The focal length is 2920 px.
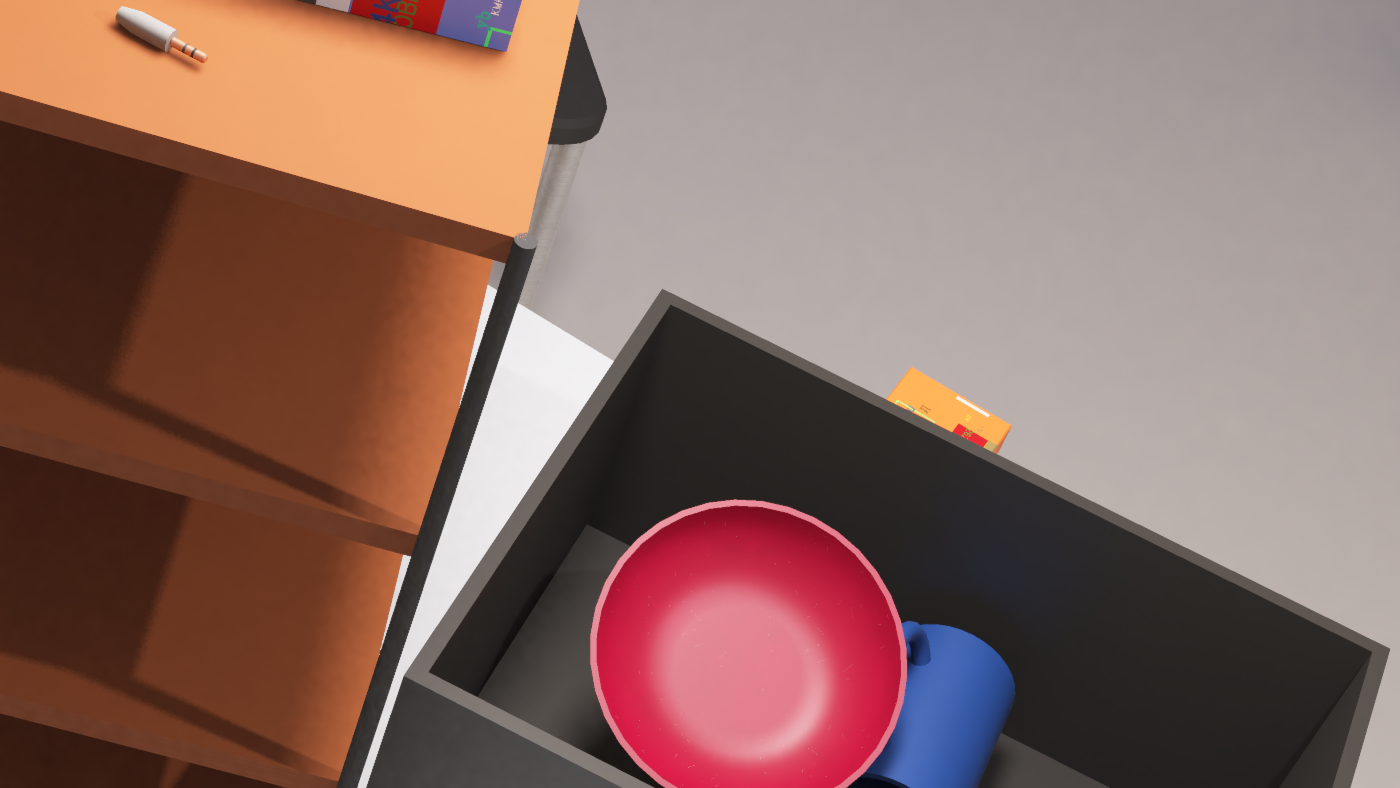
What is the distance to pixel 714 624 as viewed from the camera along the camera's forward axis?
4.672ft

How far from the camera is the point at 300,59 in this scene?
102.5cm

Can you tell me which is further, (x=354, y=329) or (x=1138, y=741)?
(x=1138, y=741)

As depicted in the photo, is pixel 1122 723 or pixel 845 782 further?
pixel 1122 723

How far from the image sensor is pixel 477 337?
5.418 ft

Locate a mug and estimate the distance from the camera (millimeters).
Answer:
(944, 712), 1448 millimeters

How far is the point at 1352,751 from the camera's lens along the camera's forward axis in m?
1.372

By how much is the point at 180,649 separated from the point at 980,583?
449 mm

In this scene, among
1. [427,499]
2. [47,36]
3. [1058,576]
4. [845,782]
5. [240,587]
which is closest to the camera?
[47,36]

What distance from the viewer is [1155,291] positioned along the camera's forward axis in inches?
131.68

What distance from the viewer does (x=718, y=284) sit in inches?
123.57

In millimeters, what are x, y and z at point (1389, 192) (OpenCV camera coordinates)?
(854, -249, 3616)

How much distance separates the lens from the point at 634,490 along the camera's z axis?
1542 millimetres

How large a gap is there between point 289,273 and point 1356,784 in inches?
76.45

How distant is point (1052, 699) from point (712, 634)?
0.207 metres

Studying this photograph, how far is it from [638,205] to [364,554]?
1926 mm

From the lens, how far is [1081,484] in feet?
10.100

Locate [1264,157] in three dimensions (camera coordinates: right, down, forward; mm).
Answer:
(694, -291, 3593)

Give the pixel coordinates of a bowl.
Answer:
[748,651]
